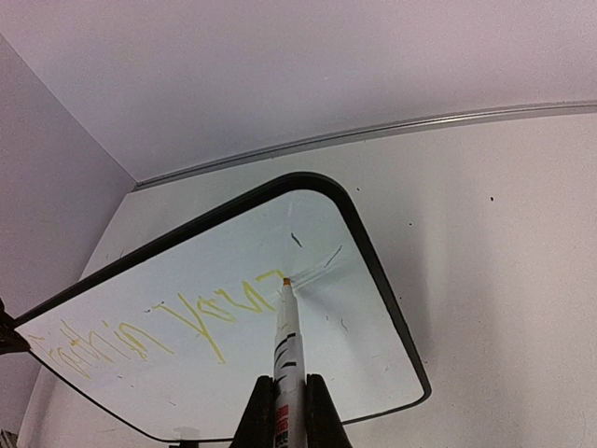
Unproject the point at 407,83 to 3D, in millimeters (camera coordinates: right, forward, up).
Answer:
(171, 426, 211)

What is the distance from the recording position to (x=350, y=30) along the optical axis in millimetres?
381

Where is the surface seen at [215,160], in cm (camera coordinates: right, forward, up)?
(-16.6, 68.1, 14.3)

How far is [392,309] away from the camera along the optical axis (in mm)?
156

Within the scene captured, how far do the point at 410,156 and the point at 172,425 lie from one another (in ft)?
1.396

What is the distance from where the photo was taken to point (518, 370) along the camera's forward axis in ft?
0.671

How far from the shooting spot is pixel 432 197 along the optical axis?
0.353 m

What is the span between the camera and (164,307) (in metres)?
0.160

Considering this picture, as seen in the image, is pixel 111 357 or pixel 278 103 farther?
pixel 278 103

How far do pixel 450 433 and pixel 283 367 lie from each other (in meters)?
0.210

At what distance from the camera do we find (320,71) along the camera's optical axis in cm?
44.9

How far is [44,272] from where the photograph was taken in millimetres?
583

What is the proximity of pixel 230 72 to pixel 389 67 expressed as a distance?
254 mm

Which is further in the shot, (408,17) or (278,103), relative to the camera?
(278,103)

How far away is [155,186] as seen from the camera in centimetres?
72.8

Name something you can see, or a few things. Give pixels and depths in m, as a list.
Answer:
- board (364, 356): 0.178 m
- white marker (287, 350): 0.103 m

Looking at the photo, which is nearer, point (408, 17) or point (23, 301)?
point (408, 17)

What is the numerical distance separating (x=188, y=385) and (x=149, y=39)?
1.736 ft
